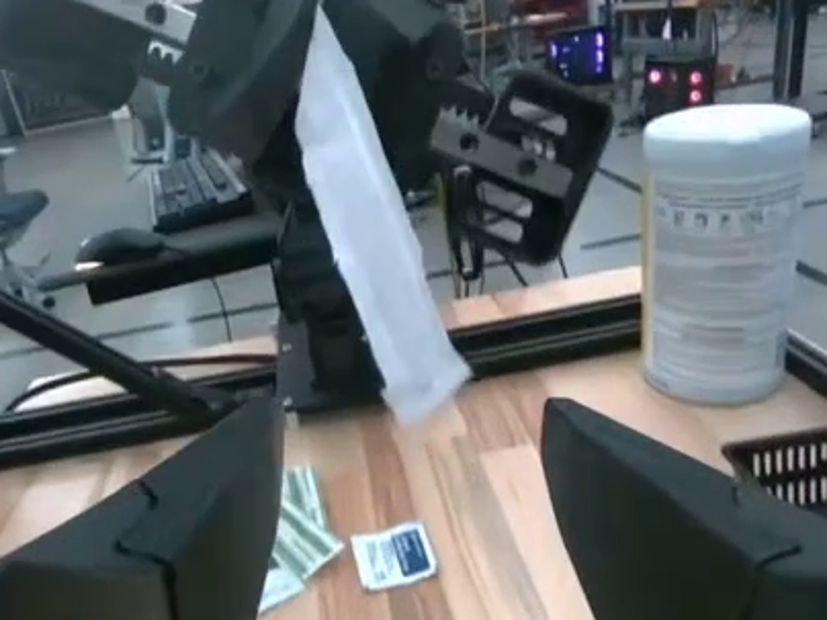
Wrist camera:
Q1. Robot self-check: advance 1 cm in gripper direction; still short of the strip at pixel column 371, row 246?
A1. yes

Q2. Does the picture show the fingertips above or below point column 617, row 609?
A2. above

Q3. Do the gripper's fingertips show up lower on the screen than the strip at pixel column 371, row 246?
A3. yes

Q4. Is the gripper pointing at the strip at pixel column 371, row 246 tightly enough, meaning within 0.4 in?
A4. no

